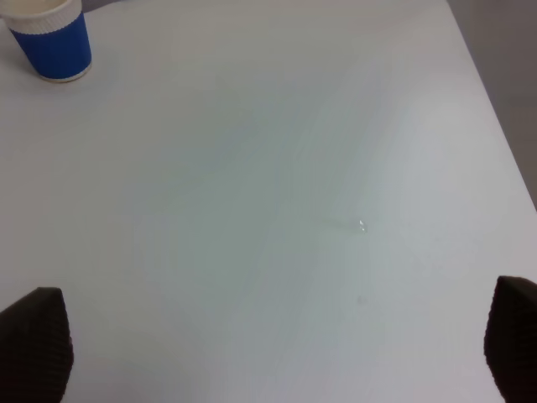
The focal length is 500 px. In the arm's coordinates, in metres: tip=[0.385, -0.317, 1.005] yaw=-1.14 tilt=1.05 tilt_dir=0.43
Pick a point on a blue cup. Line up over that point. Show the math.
Blue cup: at (51, 38)
Spot straight below the gripper: below the image
Offset right in the image ~ -0.199 m
Offset up in the image ~ 0.359 m
Image right, in the arm's axes = (cos(yaw), sin(yaw)) = (cos(-1.14), sin(-1.14)) = (0.418, -0.909)
Image up, in the arm's axes = (-sin(yaw), cos(yaw)) = (0.909, 0.418)
Move = offset right * image right + offset up * image up = -0.199 * (0.418, -0.909) + 0.359 * (0.909, 0.418) = (0.243, 0.331) m
Target = tip + move = (0.385, -0.317) + (0.243, 0.331) = (0.628, 0.014) m
Distance to move = sqrt(0.243**2 + 0.331**2) = 0.411 m
Lined up before the move (within 0.02 m)? 0.411 >= 0.02, so no
